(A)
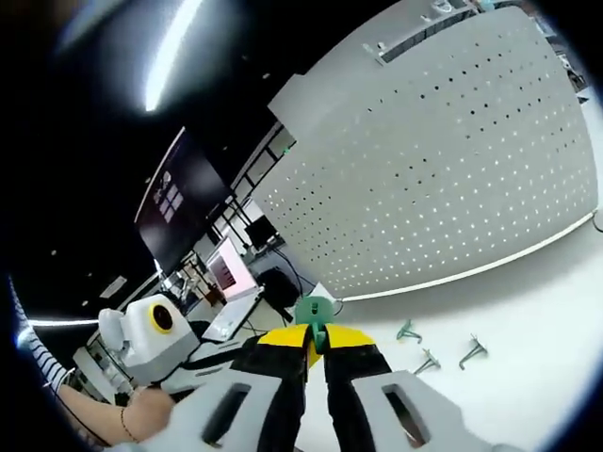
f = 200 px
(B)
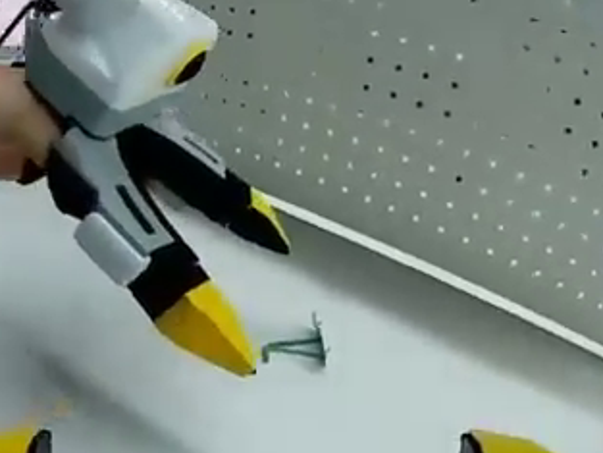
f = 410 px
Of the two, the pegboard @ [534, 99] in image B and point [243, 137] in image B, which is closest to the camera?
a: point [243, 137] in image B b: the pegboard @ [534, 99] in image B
b: the pegboard @ [534, 99] in image B
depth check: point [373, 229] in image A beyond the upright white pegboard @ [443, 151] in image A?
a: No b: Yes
b: Yes
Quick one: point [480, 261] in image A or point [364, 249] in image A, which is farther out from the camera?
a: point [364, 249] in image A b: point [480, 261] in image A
a: point [364, 249] in image A
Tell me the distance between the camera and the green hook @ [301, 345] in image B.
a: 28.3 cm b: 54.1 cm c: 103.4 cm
a: 28.3 cm
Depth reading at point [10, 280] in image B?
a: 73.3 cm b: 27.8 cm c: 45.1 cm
b: 27.8 cm
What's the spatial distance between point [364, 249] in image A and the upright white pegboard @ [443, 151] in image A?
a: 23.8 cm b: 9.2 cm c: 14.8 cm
a: 23.8 cm
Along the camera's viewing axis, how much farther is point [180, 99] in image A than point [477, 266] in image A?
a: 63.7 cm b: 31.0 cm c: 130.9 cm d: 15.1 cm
c: 130.9 cm
